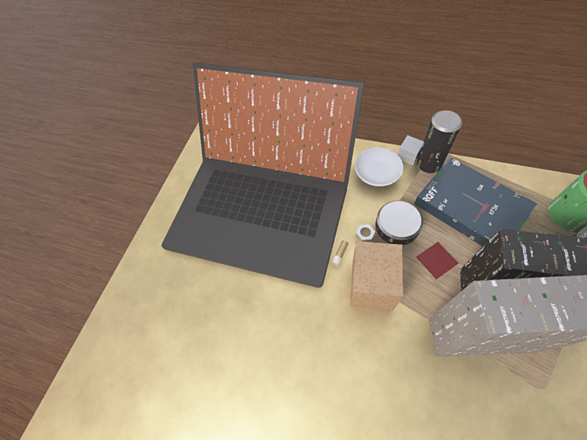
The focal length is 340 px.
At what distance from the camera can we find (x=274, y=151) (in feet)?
2.369

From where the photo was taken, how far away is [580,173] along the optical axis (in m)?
1.537

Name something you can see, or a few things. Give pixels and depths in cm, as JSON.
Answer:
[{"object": "book", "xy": [473, 202], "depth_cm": 65.1}, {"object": "box", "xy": [376, 276], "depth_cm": 53.4}, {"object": "bowl", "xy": [378, 166], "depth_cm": 74.2}]

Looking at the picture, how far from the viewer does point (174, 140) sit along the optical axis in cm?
186.8

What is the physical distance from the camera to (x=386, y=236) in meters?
0.640

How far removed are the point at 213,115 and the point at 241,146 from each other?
8.5 centimetres

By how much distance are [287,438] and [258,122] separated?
1.863 feet

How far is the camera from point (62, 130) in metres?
1.992

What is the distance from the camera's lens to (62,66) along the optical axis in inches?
89.95

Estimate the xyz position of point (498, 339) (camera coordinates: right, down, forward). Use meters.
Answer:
(0.249, 0.145, 0.412)

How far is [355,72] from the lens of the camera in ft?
6.514

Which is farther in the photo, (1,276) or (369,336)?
(1,276)

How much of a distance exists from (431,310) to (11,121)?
8.433ft

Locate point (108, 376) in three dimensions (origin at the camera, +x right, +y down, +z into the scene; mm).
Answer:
(-323, 273, 593)

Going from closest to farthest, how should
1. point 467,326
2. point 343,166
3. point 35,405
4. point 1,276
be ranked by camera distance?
point 467,326, point 343,166, point 35,405, point 1,276

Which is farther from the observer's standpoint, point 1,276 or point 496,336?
point 1,276

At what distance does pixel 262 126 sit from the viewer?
70.0cm

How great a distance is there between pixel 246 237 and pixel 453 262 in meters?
0.394
